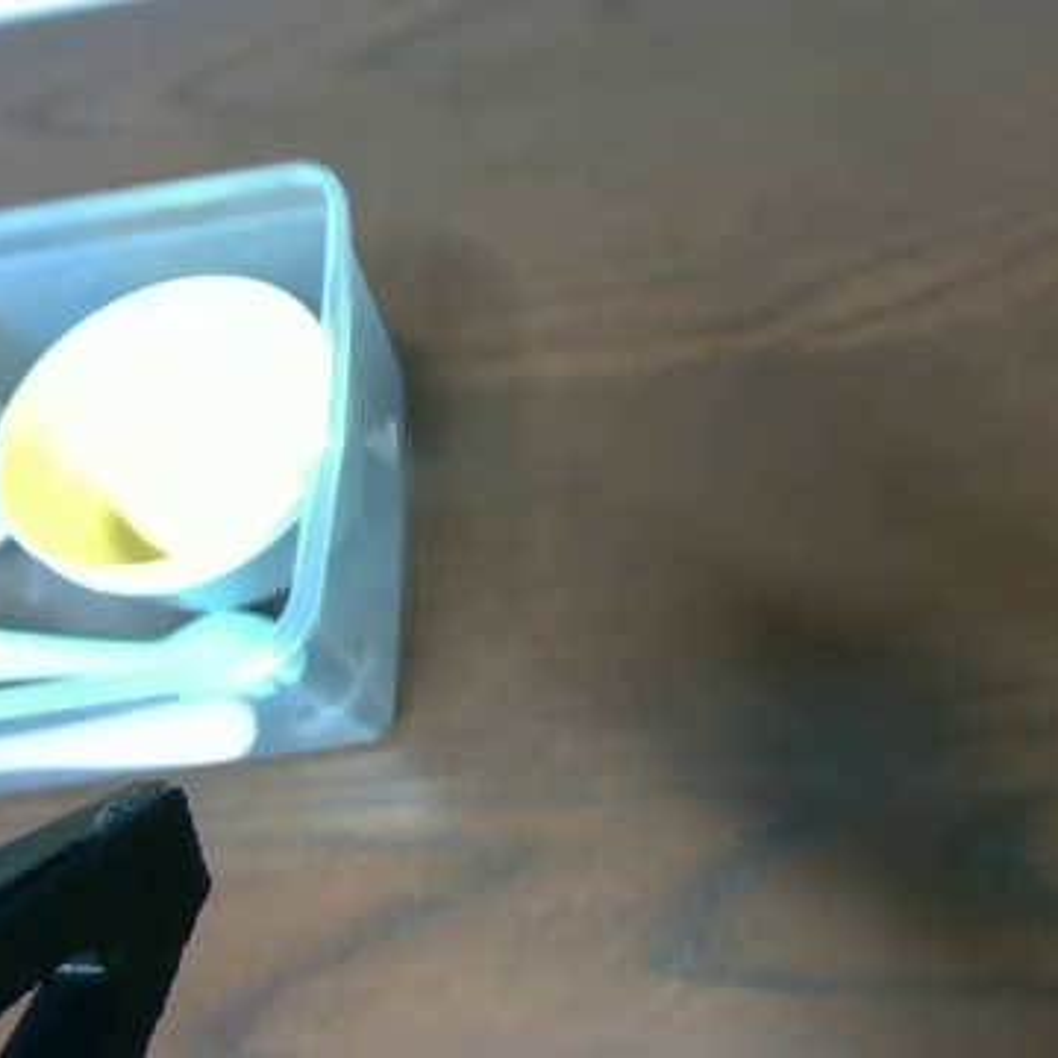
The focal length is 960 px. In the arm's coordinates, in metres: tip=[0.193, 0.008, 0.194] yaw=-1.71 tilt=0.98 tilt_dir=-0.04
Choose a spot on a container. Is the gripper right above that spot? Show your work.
Container: at (7, 274)
Where the gripper would land: (747, 1020)
Error right in the picture ≈ -0.245 m
Error up in the picture ≈ 0.227 m
Picture right, in the arm's axes = (cos(yaw), sin(yaw)) = (cos(-1.71), sin(-1.71)) = (-0.139, -0.990)
Picture up, in the arm's axes = (-sin(yaw), cos(yaw)) = (0.990, -0.139)
Move = error right * picture right + error up * picture up = -0.245 * (-0.139, -0.990) + 0.227 * (0.990, -0.139) = (0.259, 0.211) m
Target = tip + move = (0.193, 0.008) + (0.259, 0.211) = (0.452, 0.219) m
Length of the move = sqrt(0.259^2 + 0.211^2) = 0.334 m
Lined up (within 0.02 m)? 0.334 >= 0.02, so no
